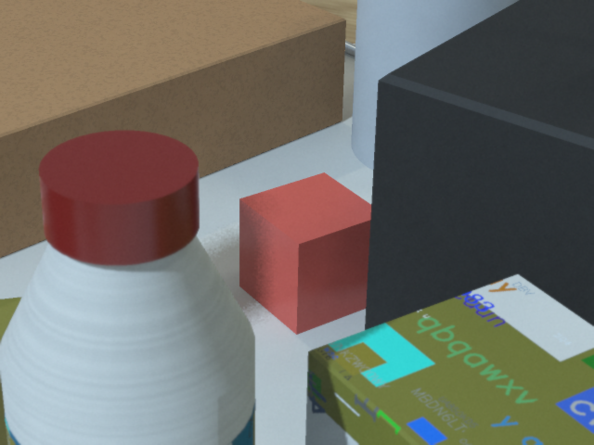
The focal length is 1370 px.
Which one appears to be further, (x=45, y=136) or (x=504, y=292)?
(x=45, y=136)

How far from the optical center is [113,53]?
1.718ft

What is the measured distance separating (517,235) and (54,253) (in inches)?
6.44

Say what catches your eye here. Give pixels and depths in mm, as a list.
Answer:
- cube (305, 251): 432 mm

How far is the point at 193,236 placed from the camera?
261 millimetres

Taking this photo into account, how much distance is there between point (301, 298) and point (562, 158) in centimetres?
11.0

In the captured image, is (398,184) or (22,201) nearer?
(398,184)

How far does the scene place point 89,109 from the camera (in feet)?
1.59

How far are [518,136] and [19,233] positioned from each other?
196 millimetres

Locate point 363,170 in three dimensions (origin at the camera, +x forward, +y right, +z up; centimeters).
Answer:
(54.6, 2.6, 2.1)

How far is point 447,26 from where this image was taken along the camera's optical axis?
19.77 inches

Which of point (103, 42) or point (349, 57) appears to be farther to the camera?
point (349, 57)

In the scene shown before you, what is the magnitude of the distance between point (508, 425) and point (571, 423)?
1.3 cm

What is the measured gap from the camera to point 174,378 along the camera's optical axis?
25.9 cm

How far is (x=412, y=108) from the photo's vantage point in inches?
15.33

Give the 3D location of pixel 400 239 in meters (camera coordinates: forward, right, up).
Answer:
(0.412, 0.031, -0.005)

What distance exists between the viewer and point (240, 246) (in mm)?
462

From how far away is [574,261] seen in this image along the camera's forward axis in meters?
0.38
